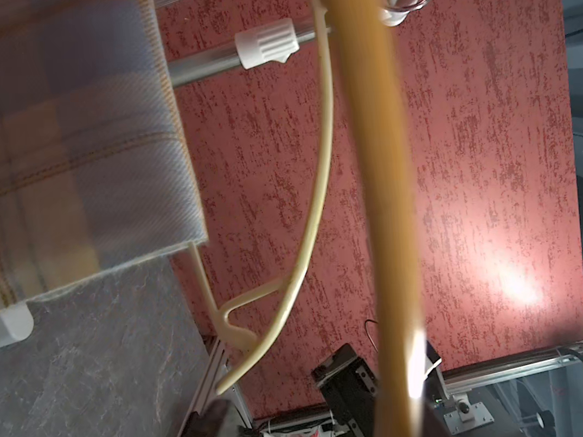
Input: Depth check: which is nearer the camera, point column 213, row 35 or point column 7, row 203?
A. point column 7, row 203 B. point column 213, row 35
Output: A
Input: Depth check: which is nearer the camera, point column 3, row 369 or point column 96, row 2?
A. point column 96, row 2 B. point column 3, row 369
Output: A
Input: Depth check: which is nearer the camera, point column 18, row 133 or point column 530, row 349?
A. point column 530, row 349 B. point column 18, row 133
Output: B
